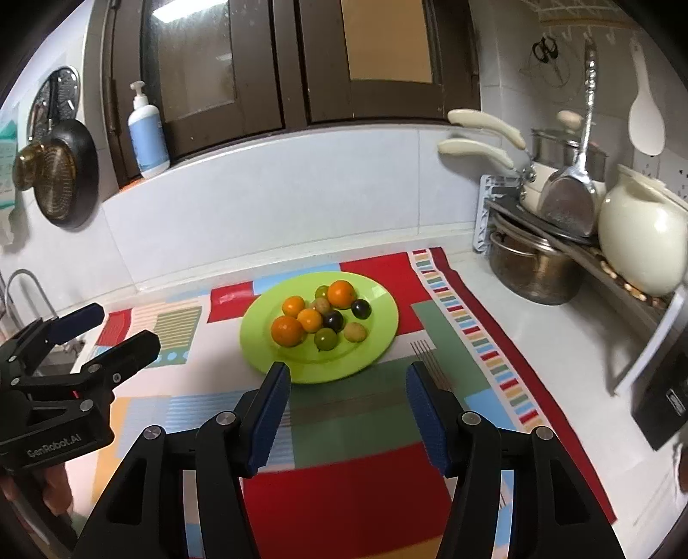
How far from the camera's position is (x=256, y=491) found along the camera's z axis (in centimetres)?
18.9

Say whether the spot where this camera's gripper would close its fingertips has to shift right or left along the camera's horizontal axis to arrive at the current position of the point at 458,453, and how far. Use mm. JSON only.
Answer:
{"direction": "right", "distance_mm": 31}

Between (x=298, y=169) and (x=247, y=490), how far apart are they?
42.6cm

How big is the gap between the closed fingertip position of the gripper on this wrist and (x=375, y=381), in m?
0.17

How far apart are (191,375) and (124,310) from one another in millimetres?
295

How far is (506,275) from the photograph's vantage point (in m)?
0.39

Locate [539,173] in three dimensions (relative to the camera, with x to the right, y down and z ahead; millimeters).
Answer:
(290, -185, 293)

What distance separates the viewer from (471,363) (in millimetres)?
291

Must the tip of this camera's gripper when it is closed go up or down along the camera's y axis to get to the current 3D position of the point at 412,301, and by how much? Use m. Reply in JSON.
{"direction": "up", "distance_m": 0.028}

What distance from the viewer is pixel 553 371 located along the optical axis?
0.26 meters

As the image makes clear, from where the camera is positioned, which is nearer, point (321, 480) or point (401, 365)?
point (321, 480)

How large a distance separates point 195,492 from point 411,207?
522mm

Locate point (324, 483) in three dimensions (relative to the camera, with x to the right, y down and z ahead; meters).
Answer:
(-0.021, 0.172, 0.197)

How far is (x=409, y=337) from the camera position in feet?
1.10

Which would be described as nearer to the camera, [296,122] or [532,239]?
[532,239]

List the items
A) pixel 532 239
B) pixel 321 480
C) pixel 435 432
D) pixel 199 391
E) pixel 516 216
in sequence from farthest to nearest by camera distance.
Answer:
pixel 516 216, pixel 532 239, pixel 199 391, pixel 321 480, pixel 435 432

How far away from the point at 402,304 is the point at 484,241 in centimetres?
23.8

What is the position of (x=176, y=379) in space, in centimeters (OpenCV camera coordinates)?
(-24.0, 11.7, 30.1)

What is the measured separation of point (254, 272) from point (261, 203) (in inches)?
4.82

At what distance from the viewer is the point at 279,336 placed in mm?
322

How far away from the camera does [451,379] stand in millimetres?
277

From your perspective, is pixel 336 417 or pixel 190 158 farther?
pixel 190 158

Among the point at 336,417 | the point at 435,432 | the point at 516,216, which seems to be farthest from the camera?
the point at 516,216

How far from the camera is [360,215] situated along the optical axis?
0.44 metres

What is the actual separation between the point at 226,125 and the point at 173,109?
125 millimetres

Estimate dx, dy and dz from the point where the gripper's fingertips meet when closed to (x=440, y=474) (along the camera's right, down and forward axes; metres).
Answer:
(0.083, 0.128, 0.062)

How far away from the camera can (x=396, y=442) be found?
0.743 ft
